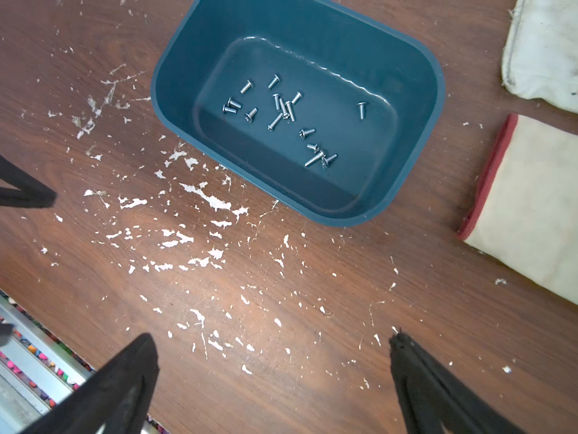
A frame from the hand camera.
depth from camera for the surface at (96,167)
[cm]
Its depth is about 29 cm.
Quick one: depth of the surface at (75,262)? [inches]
That's 11 in.
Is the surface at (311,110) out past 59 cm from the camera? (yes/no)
No
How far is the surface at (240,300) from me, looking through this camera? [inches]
About 10 in from the camera.
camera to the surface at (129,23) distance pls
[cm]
I'd say 30 cm.
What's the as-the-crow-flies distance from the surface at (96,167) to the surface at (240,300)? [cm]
approx 24 cm
